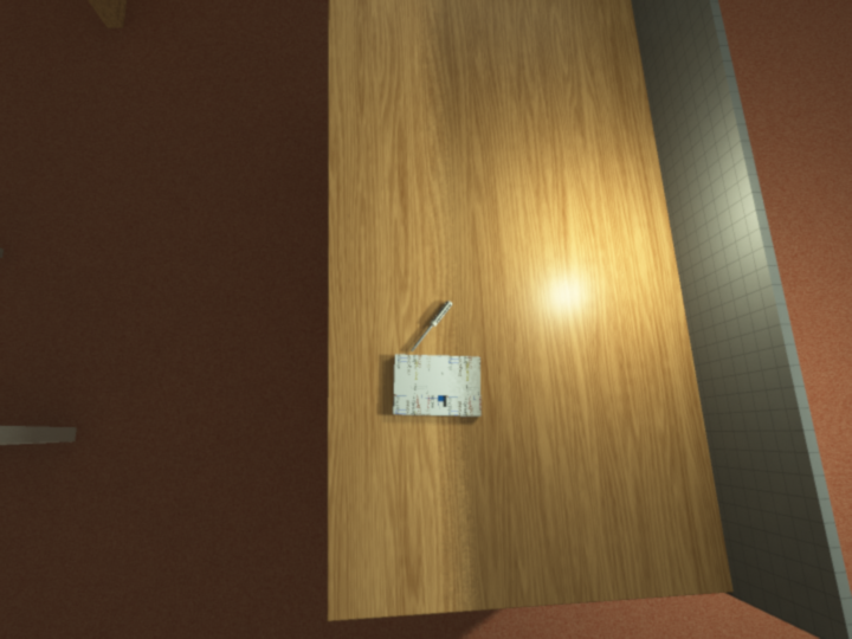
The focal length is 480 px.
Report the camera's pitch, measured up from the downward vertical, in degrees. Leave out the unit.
14
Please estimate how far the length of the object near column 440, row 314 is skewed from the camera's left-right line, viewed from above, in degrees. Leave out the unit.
53
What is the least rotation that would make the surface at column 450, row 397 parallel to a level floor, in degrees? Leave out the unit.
0
